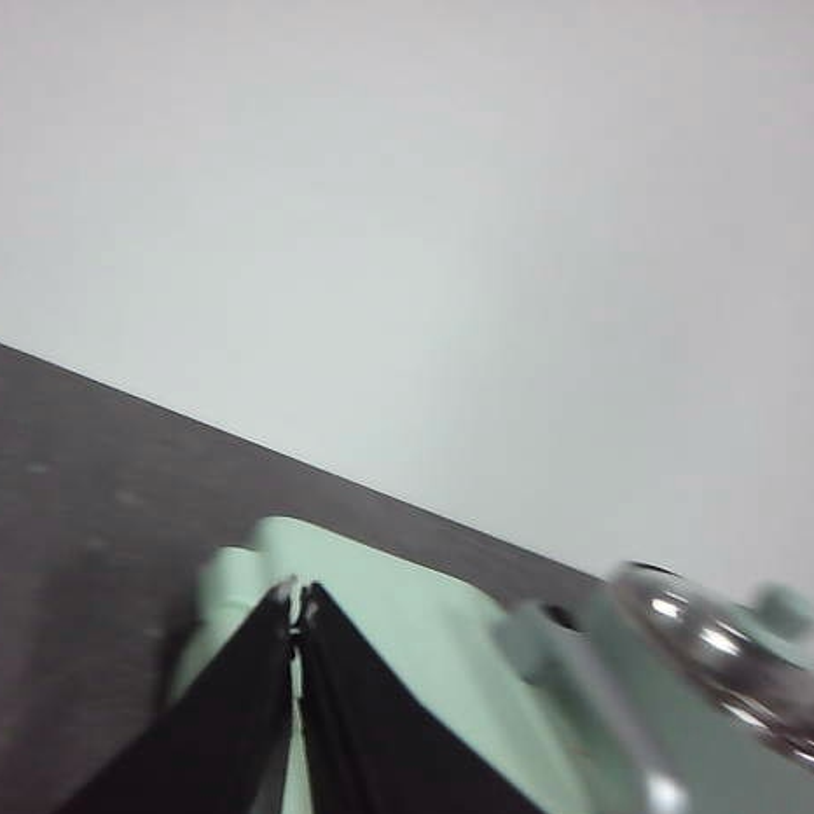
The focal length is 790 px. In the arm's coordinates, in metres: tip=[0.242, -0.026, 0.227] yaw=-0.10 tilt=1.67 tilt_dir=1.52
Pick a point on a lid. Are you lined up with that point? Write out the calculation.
Lid: at (739, 654)
Going straight down, the gripper lands: below the picture
Gap right in the picture ~ 0.286 m
Gap up in the picture ~ 0.274 m
Picture right, in the arm's axes = (cos(yaw), sin(yaw)) = (cos(-0.10), sin(-0.10)) = (0.995, -0.100)
Picture up, in the arm's axes = (-sin(yaw), cos(yaw)) = (0.100, 0.995)
Move = gap right * picture right + gap up * picture up = 0.286 * (0.995, -0.100) + 0.274 * (0.100, 0.995) = (0.312, 0.244) m
Goal = tip + move = (0.242, -0.026) + (0.312, 0.244) = (0.554, 0.218) m
Length of the move = sqrt(0.312**2 + 0.244**2) = 0.396 m
Lined up (within 0.02 m)? 0.396 >= 0.02, so no
